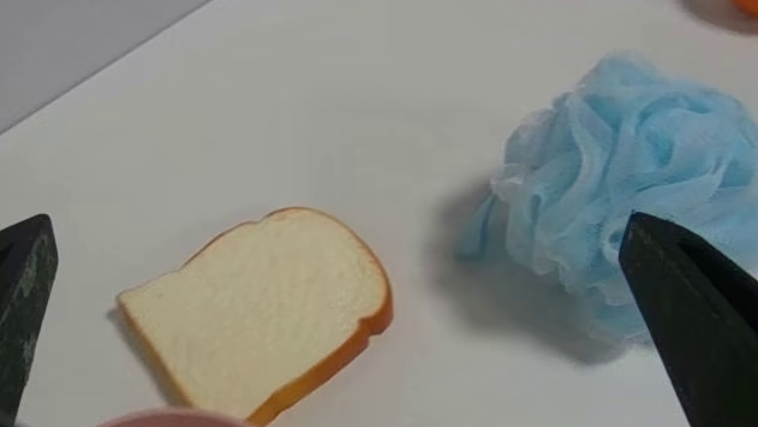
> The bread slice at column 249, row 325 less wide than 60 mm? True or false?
False.
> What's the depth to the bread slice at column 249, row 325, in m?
0.422 m.
